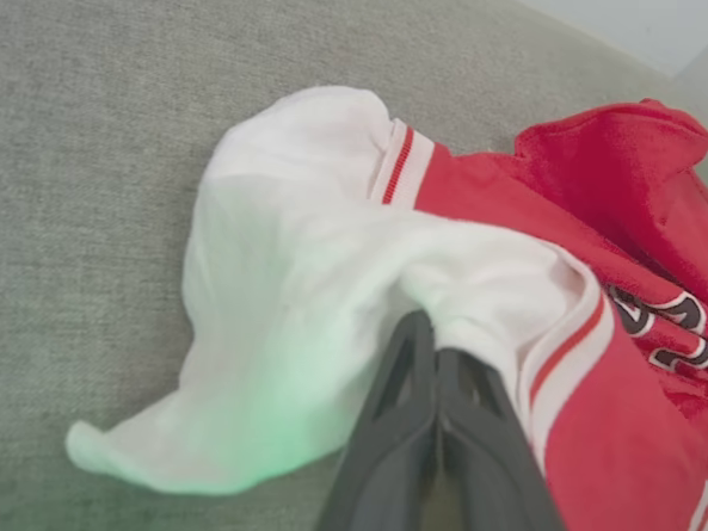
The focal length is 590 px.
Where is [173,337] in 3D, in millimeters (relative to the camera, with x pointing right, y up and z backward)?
(-41, -16, -144)

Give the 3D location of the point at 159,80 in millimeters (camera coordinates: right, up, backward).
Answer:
(-57, 55, -177)

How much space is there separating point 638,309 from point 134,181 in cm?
16.5

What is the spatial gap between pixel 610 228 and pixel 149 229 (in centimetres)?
16.0

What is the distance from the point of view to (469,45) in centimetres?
26.1

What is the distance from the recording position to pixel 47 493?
0.401ft

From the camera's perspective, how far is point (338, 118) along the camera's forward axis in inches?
6.86

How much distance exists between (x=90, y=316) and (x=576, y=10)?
0.63 m

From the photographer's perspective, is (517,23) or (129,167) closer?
(129,167)

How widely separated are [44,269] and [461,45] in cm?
19.5

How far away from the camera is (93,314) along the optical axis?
140 millimetres

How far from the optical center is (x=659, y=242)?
0.674 feet

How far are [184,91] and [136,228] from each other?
0.05m

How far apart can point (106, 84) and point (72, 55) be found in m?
0.01

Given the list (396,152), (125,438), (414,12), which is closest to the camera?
(125,438)

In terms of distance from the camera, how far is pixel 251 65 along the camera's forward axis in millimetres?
196

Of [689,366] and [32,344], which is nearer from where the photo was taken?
[32,344]

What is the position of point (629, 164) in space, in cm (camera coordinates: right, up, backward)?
(10.3, 3.8, -20.5)

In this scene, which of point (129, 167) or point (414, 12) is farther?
point (414, 12)

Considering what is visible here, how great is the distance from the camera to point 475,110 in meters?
0.24

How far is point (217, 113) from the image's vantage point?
18.0 cm

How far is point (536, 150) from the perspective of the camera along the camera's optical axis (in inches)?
8.75

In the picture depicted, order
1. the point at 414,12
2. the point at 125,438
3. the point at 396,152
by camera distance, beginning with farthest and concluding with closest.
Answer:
the point at 414,12 > the point at 396,152 > the point at 125,438
